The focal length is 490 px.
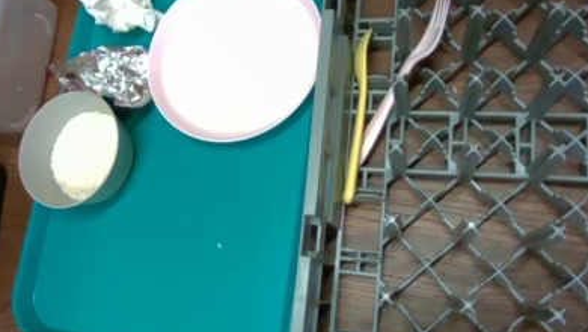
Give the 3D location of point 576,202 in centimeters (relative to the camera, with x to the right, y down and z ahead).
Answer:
(22.0, 2.9, 39.0)

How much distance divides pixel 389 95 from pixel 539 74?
0.419 feet

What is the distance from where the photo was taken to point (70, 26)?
0.578 meters

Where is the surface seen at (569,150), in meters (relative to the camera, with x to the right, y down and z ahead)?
(0.216, -0.012, 0.394)

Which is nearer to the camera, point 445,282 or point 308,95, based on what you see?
point 445,282

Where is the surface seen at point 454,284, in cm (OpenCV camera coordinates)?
(13.0, 9.7, 40.2)

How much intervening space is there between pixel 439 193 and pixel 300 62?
0.595 ft

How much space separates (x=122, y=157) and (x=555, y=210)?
15.27 inches

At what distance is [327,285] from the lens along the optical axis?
41.7cm

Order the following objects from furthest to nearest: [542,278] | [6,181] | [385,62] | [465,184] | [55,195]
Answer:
[6,181] > [55,195] > [385,62] > [465,184] > [542,278]

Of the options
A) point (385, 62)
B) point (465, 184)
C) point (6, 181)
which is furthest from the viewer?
point (6, 181)

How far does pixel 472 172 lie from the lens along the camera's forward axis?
15.50 inches

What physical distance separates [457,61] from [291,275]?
0.792 feet

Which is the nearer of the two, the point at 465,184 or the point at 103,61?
the point at 465,184

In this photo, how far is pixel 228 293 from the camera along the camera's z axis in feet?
1.467

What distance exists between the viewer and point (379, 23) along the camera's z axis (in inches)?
18.02

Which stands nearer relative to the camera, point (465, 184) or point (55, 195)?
point (465, 184)

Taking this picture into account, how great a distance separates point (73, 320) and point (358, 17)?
40.9 cm

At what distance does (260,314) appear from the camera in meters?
0.436

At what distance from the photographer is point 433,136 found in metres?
0.421

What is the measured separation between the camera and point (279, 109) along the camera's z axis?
0.474m

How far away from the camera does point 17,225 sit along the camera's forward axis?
1.728 ft

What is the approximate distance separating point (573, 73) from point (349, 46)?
17.9 cm
